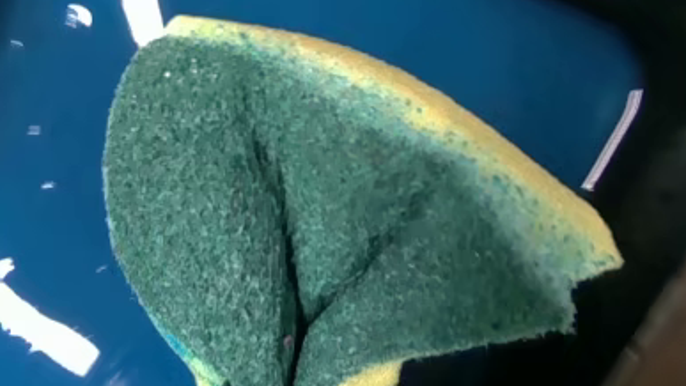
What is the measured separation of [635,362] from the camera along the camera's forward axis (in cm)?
16.7

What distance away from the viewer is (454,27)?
0.150 m

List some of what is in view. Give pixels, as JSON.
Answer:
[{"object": "green sponge", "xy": [316, 200]}]

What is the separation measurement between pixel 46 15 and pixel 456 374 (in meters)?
0.150

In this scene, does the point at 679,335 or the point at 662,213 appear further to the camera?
the point at 679,335

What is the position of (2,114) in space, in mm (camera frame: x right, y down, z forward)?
(-95, -22, 152)

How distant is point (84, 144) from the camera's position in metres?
0.154

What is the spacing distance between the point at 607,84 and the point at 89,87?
0.445 feet

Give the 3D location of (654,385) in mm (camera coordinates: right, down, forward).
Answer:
(86, 54, 168)

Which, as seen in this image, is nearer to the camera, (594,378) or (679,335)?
(594,378)

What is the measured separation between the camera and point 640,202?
151 millimetres

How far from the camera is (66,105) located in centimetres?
15.2

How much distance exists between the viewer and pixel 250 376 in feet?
0.265

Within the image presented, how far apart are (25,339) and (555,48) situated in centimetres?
16.9

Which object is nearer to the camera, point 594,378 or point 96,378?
point 594,378

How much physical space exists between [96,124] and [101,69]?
0.049ft

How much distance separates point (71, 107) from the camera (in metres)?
0.152

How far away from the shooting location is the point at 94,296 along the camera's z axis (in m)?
0.161
